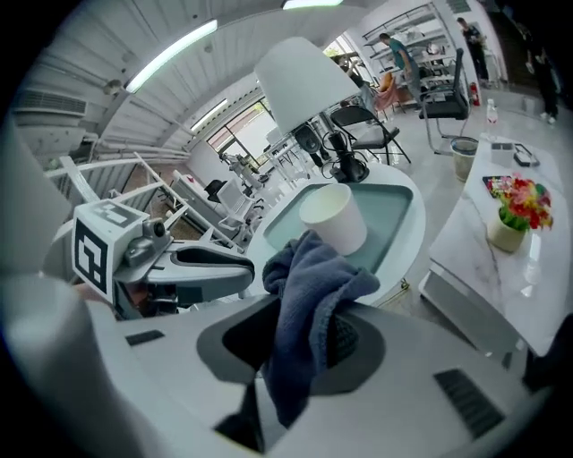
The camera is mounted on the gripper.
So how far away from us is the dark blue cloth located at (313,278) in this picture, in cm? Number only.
8.1
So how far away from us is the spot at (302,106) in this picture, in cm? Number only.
19.5
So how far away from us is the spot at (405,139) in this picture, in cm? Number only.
129.4
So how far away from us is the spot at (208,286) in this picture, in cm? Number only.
10.0
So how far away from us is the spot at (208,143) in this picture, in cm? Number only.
347.5
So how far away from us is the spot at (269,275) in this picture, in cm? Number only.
11.7
